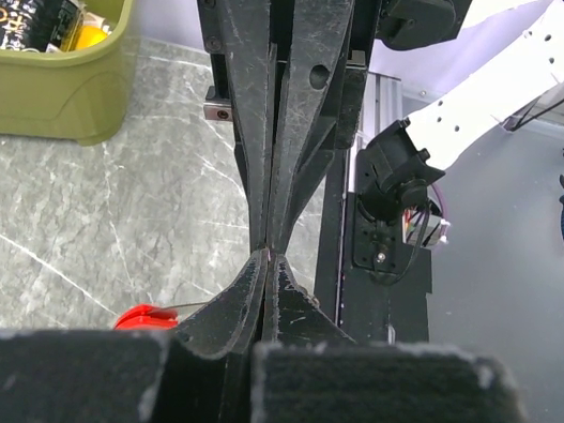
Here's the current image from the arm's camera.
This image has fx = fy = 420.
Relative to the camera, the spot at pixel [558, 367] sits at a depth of 52.9cm.
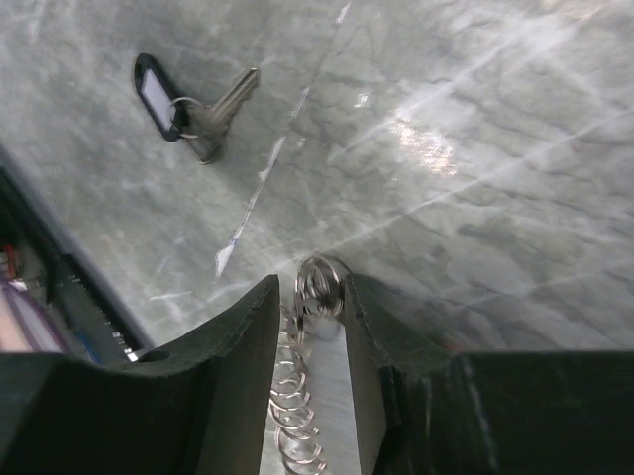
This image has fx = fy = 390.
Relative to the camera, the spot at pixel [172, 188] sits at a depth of 20.1cm.
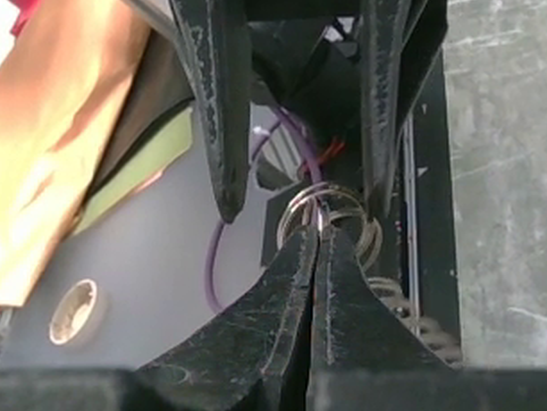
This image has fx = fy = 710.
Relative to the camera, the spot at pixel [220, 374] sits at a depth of 7.7cm.
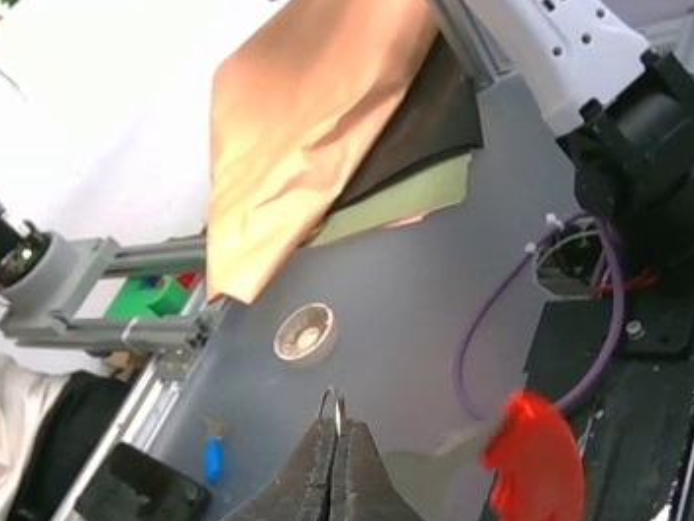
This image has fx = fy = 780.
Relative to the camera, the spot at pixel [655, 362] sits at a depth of 50.4cm.
